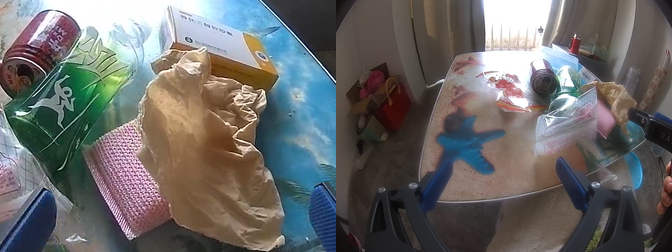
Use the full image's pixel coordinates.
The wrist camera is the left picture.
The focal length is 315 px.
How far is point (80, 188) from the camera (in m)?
0.233
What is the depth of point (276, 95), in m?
0.325
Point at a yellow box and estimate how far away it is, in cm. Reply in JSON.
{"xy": [220, 44], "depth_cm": 29.0}
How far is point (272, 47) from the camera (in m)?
0.393
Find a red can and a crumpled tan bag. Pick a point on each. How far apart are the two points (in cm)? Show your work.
Red can: pixel (39, 57), depth ≈ 26.1 cm
Crumpled tan bag: pixel (215, 153), depth ≈ 20.8 cm
Offset in the image plane ≈ 16.8 cm
Depth offset = 26.1 - 20.8 = 5.3 cm
Total distance = √(offset in the image plane² + depth offset²) = √(16.8² + 5.3²) = 17.6 cm
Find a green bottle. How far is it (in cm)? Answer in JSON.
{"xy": [72, 108], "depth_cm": 22.0}
